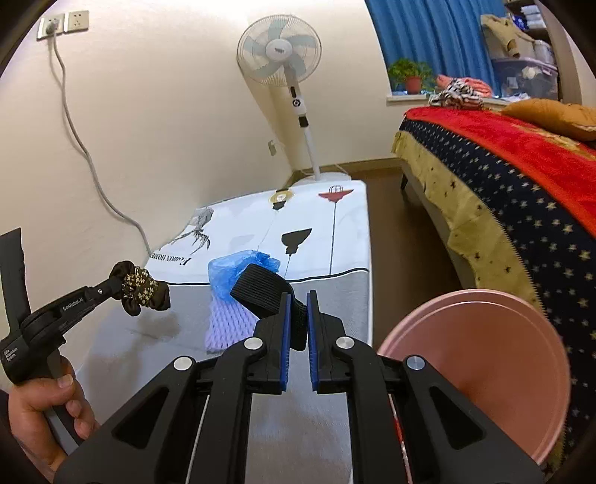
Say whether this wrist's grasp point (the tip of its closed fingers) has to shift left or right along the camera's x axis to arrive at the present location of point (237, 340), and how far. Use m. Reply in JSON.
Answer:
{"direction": "left", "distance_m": 0.071}

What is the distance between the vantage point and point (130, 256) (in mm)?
418

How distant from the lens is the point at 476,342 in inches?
8.64

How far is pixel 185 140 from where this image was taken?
1.965 ft

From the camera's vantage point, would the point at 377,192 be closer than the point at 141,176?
No

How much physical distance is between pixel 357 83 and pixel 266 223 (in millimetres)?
1241

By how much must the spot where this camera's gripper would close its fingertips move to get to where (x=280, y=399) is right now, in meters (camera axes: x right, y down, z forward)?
(-0.017, 0.109, 0.051)

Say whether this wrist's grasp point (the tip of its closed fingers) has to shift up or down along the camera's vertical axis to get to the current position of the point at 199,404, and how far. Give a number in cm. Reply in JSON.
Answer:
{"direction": "down", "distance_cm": 1.8}

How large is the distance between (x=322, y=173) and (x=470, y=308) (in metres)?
1.405

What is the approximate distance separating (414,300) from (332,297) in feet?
1.734

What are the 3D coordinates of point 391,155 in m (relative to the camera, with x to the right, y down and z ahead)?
(0.644, -0.615, 1.390)

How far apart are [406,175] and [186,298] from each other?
1022 mm

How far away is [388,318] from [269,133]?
116.7 cm

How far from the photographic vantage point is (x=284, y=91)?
1.250 meters

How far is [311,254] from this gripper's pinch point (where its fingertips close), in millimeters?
220

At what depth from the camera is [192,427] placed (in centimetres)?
4.9

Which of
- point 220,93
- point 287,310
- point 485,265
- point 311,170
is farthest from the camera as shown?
point 311,170

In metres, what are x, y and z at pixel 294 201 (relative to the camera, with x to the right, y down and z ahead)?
(-0.008, -0.099, 0.518)

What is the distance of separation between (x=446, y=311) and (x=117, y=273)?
0.392 m

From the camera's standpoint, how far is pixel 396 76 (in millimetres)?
1195

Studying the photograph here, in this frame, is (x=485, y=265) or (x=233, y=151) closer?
(x=485, y=265)

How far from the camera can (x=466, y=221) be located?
1.186 feet

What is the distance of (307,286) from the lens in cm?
29.6

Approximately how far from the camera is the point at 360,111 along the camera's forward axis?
124.9 centimetres

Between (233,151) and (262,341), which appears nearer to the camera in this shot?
(262,341)

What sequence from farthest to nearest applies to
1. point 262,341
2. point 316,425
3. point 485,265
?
point 485,265, point 316,425, point 262,341

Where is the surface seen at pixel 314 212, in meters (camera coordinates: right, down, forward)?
(0.033, -0.066, 0.453)
